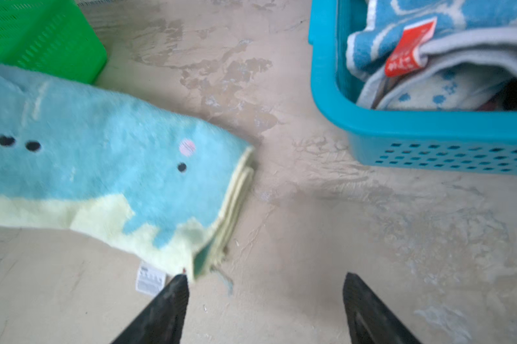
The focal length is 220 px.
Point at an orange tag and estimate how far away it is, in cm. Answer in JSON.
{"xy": [404, 61], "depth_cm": 11.4}
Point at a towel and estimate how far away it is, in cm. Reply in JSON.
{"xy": [75, 157], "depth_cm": 18.0}
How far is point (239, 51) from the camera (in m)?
0.30
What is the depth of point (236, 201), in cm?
20.2
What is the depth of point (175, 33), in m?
0.35
